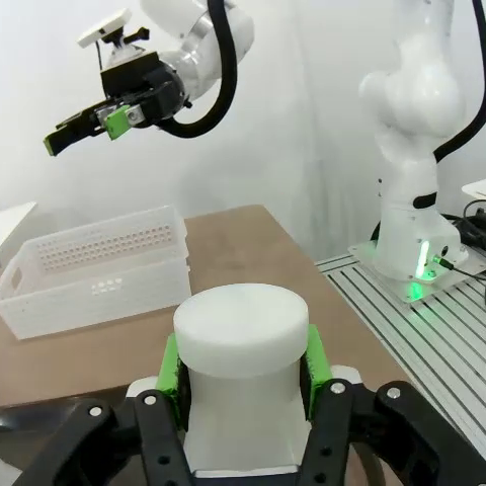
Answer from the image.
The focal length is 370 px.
How wide should I open the fingers to get around the white cap at <241, 329>?
4.6 cm.
Looking at this photo, is the white cap at <241, 329> or the white perforated plastic basket at <117, 252> farther from where the picture was taken?
The white perforated plastic basket.
The white perforated plastic basket at <117, 252> from the white cap at <241, 329>, distance?
55.3 cm.
